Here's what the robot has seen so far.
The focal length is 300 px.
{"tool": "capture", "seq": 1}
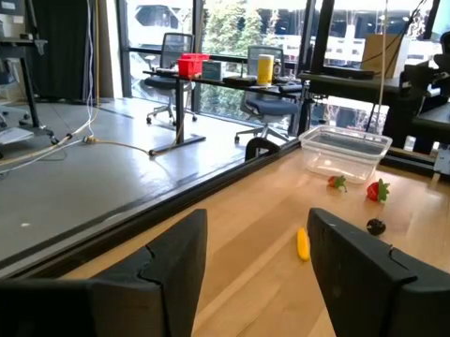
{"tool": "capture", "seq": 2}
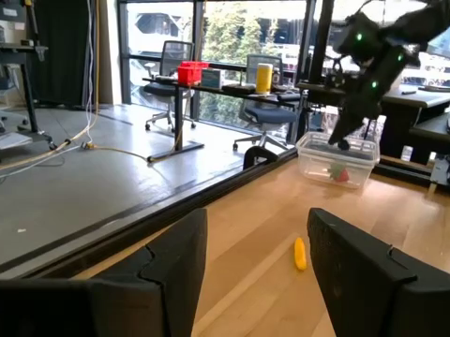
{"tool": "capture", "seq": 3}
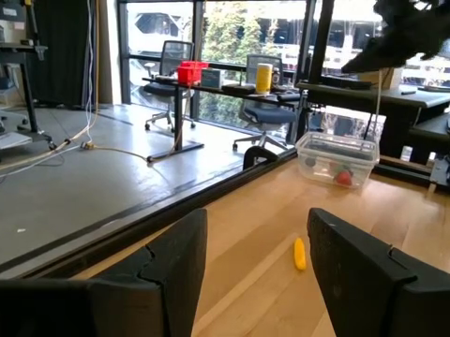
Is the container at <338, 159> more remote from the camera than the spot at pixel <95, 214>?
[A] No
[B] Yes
[A]
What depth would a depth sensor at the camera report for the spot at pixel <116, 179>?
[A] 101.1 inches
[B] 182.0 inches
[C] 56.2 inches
[A]
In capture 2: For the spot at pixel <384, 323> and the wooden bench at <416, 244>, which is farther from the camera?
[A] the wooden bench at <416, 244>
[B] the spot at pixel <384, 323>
[A]
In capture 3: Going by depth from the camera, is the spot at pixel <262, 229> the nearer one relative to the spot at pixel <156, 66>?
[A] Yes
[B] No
[A]
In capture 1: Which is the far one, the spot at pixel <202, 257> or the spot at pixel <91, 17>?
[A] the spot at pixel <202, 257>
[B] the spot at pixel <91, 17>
[B]
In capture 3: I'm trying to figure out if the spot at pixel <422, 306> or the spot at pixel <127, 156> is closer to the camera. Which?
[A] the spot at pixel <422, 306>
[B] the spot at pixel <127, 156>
[A]
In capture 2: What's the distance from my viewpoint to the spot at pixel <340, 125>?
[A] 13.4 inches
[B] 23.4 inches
[B]
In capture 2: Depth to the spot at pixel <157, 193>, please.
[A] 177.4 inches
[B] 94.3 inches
[B]
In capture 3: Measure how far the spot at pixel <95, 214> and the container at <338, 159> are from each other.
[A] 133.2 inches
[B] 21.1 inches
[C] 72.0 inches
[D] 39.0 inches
[C]
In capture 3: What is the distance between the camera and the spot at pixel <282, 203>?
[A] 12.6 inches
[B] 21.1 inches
[B]
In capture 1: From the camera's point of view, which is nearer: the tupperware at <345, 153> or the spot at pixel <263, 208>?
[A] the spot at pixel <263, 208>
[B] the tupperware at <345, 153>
[A]
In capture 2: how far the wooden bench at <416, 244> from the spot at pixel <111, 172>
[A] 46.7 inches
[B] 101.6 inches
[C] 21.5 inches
[B]
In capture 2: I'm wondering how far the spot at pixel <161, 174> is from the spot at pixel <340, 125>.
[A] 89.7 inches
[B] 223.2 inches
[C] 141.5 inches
[A]
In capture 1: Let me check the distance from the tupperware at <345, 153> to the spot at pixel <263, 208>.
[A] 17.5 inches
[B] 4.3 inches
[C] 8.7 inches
[C]
